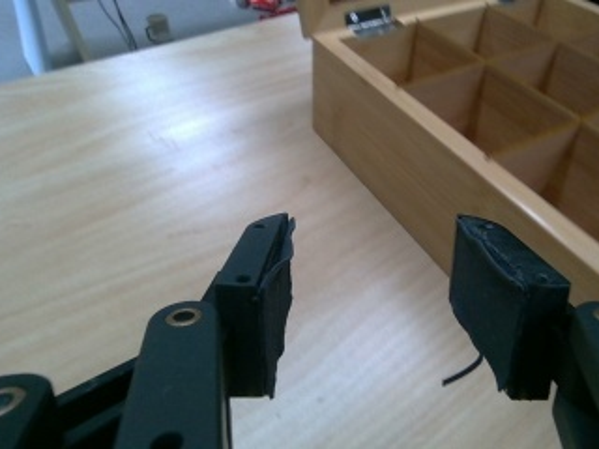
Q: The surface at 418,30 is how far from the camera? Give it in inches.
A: 11.0 in
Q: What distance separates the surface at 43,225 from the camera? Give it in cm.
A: 25.9 cm
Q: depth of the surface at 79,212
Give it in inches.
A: 10.5 in
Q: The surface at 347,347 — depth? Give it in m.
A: 0.201 m
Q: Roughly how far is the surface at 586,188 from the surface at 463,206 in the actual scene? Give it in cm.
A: 7.9 cm
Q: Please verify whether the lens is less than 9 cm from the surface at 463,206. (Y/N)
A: N
